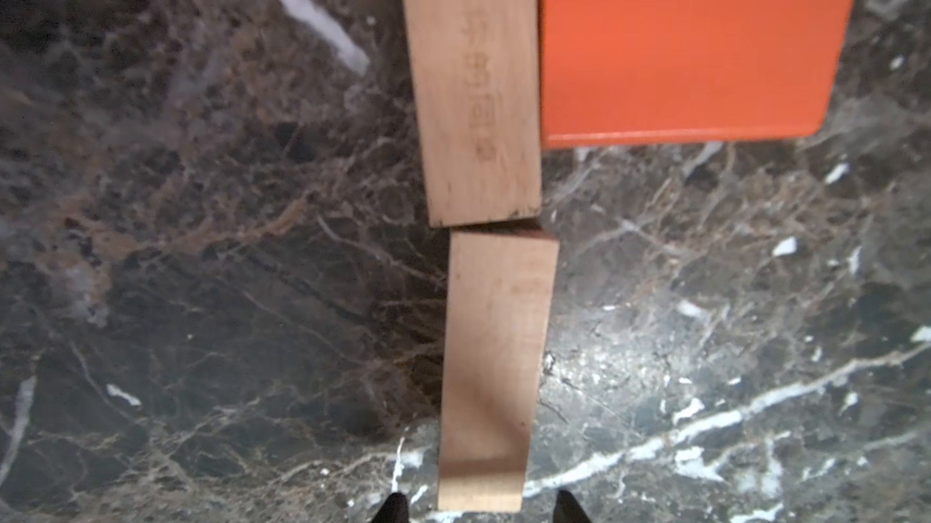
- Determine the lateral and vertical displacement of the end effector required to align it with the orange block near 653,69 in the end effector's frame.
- About 0.035 meters right and 0.096 meters up.
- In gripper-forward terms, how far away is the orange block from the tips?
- Looks like 0.022 meters.
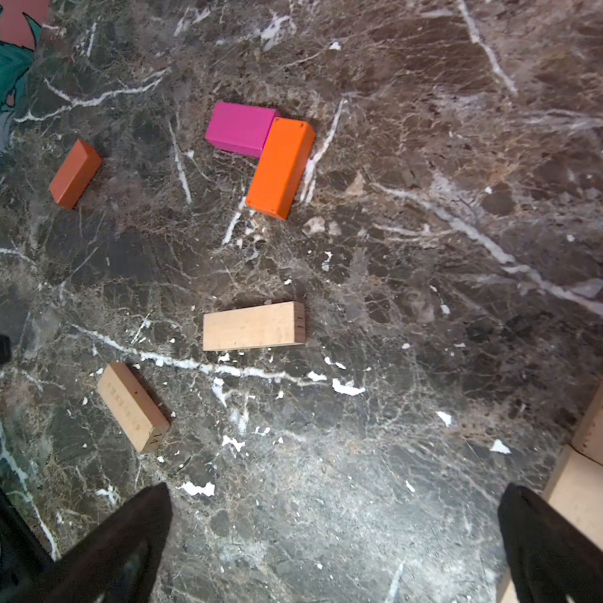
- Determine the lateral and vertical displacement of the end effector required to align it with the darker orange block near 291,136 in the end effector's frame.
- About 0.029 meters left and 0.083 meters up.
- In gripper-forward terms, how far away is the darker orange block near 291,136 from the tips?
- Looks like 0.190 meters.
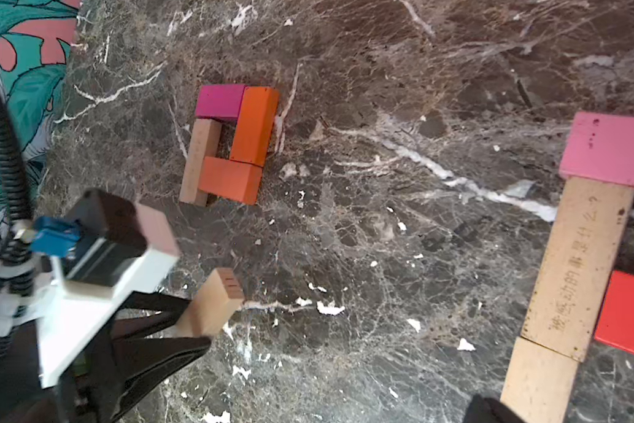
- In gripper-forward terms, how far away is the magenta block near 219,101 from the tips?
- Looks like 0.302 meters.
